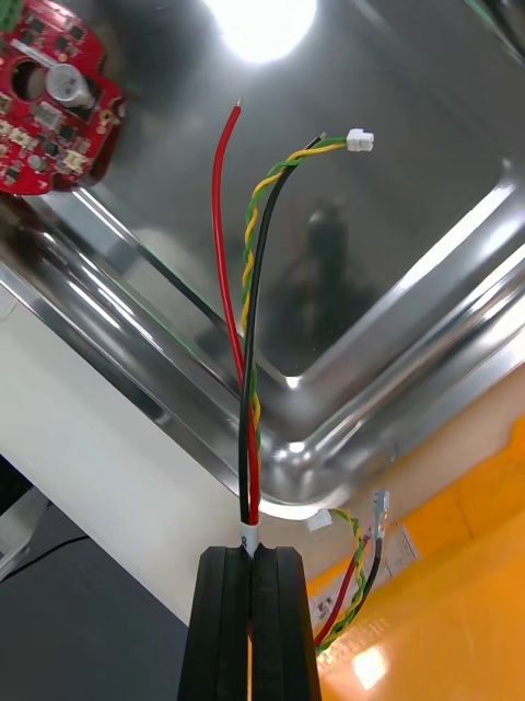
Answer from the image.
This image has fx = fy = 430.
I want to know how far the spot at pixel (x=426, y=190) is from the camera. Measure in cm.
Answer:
Depth: 19.9 centimetres.
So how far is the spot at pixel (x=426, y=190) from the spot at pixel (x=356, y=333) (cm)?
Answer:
Best guess: 7.5 centimetres.
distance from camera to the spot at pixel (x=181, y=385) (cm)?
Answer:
Approximately 23.3 centimetres.
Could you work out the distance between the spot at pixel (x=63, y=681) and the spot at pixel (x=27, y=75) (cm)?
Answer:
The distance is about 164.7 centimetres.
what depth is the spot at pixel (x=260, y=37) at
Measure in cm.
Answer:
I'd estimate 19.3 centimetres.
